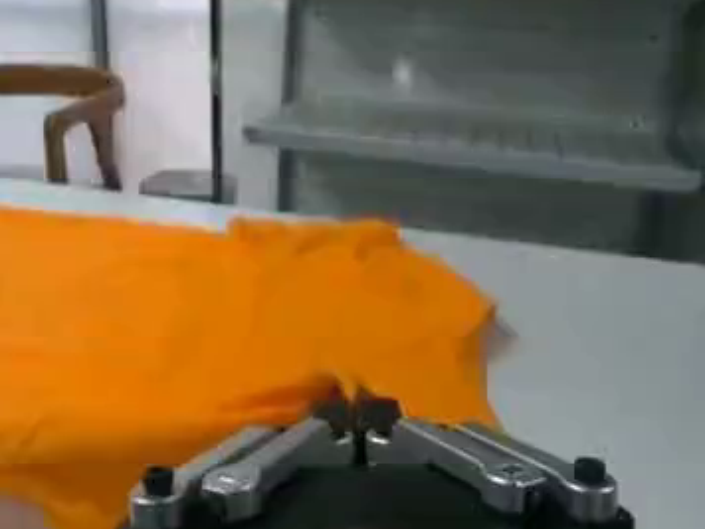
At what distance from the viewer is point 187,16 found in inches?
76.22

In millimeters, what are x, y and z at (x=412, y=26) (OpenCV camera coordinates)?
(144, -570, 1584)

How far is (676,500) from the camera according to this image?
0.316 m

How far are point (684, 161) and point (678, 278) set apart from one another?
86.3cm

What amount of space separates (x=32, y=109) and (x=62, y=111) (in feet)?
2.153

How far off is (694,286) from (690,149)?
956 mm

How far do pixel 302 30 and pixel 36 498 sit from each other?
153.3 centimetres

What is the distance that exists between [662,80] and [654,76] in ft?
0.064

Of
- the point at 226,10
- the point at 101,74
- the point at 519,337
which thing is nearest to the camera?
the point at 519,337

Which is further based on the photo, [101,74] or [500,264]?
[101,74]

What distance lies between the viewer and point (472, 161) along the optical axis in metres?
1.298

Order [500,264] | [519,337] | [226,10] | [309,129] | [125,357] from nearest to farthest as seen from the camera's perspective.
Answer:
[125,357], [519,337], [500,264], [226,10], [309,129]

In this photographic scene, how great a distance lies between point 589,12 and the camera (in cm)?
148.3

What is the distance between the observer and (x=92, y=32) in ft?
6.630

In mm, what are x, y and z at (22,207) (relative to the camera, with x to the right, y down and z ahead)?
(-332, -58, 650)

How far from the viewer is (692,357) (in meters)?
0.447

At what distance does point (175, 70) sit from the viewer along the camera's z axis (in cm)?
200.2

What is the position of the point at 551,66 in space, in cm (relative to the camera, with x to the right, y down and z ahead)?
(46.3, -46.1, 154.0)

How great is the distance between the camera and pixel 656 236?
153.6cm

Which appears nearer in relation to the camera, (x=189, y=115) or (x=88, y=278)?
(x=88, y=278)

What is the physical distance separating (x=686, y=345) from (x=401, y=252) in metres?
0.236

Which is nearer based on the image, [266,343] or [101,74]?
[266,343]

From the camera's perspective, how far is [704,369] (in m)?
0.434
